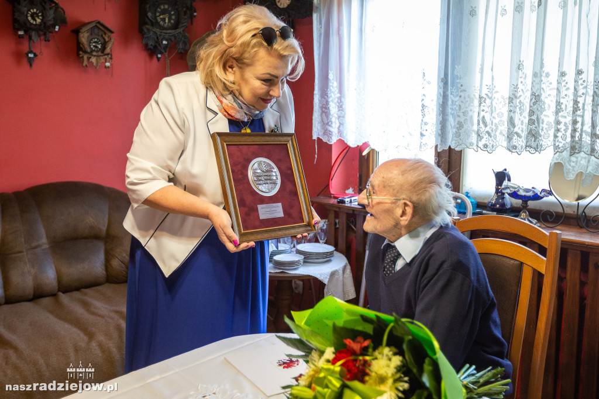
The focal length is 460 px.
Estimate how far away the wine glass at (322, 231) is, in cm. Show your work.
Edges: (323, 219), (321, 243)
True span: about 16.2 cm
Apparent span = sqrt((323 - 321)^2 + (243 - 219)^2) = 24 px
Depth = focal length * true span / apparent span = 460 * 16.2 / 24 = 310.5 cm
